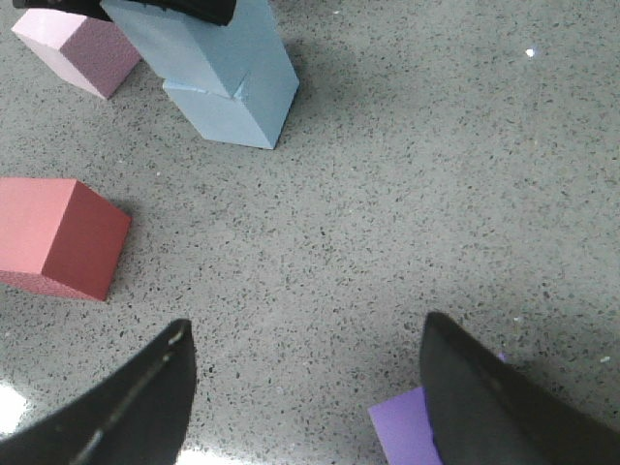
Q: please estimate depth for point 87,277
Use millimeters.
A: roughly 307 millimeters
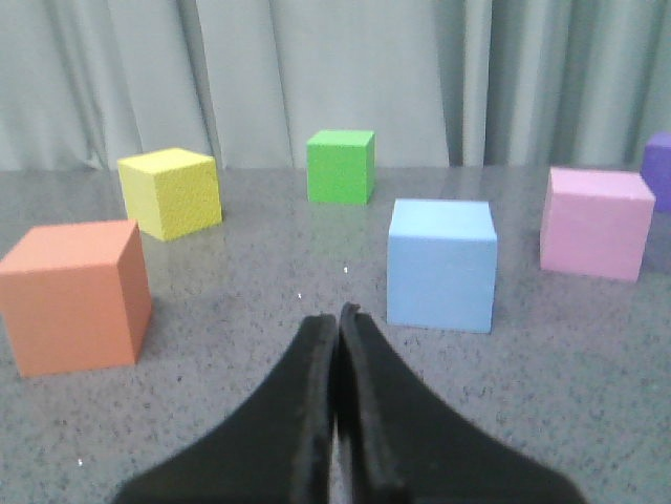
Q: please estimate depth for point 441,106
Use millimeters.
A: roughly 617 millimeters
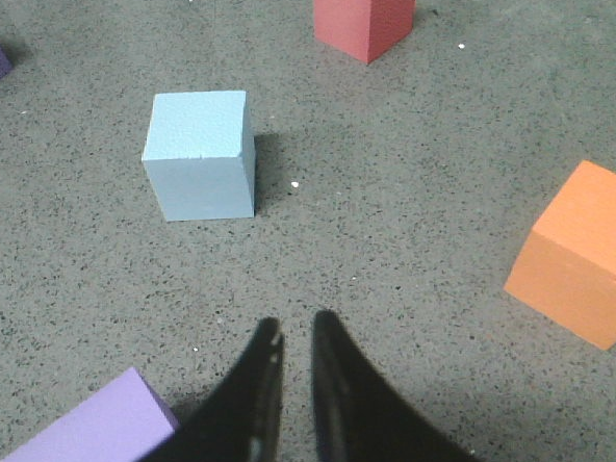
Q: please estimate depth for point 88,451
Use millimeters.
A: roughly 206 millimeters
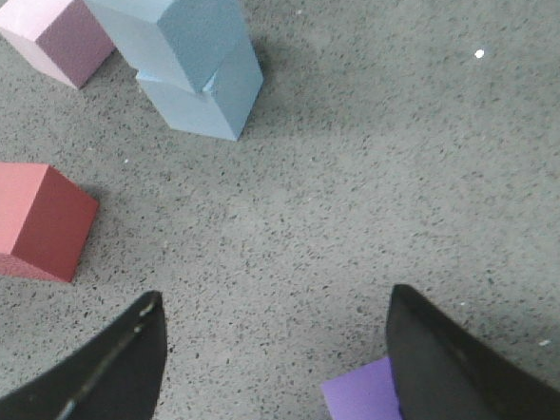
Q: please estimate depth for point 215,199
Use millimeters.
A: roughly 335 millimeters
